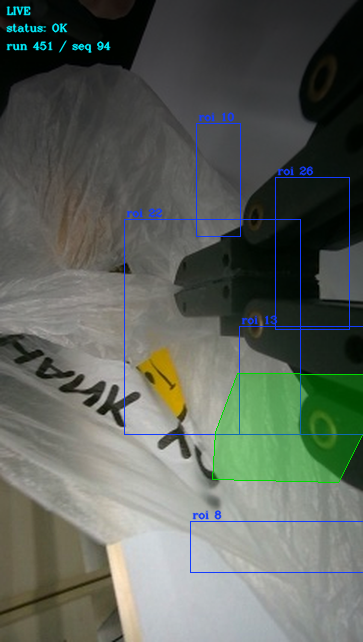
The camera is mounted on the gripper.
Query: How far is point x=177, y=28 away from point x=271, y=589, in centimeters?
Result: Somewhere around 59.0 cm.
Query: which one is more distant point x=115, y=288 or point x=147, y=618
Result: Probably point x=147, y=618.
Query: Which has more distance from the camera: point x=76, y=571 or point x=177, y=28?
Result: Point x=76, y=571 is more distant.
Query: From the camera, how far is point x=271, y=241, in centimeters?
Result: Maybe 6.9 cm.
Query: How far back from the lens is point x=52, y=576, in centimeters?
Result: I'd estimate 119.6 cm.
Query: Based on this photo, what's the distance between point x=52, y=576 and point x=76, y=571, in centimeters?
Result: My estimate is 8.9 cm.
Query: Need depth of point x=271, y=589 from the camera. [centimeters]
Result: Roughly 19.8 cm from the viewpoint.
